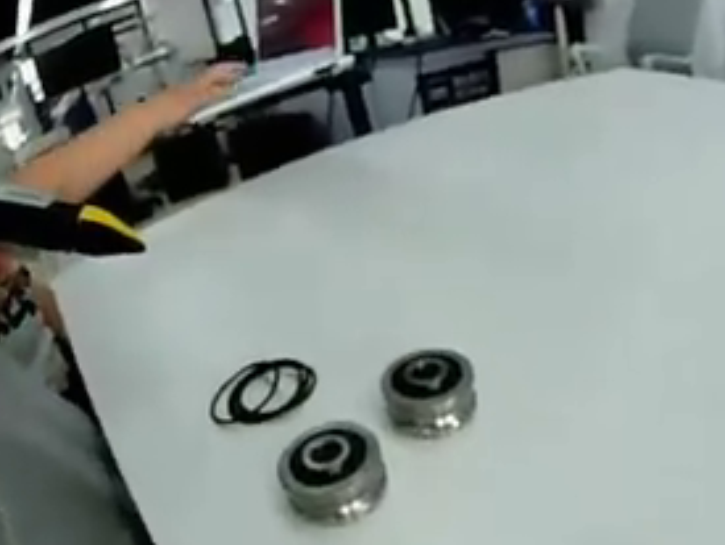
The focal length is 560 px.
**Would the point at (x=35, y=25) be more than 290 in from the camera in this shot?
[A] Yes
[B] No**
[B] No

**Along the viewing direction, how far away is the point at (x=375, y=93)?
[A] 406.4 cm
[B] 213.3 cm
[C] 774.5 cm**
[B] 213.3 cm

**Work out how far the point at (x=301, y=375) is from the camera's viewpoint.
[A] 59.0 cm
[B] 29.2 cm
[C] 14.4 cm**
[B] 29.2 cm

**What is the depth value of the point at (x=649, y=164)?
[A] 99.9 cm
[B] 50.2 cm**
[B] 50.2 cm

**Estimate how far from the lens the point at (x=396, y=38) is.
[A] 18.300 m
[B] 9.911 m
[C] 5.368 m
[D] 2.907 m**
[D] 2.907 m

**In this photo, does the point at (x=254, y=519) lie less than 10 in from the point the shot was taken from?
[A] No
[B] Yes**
[B] Yes

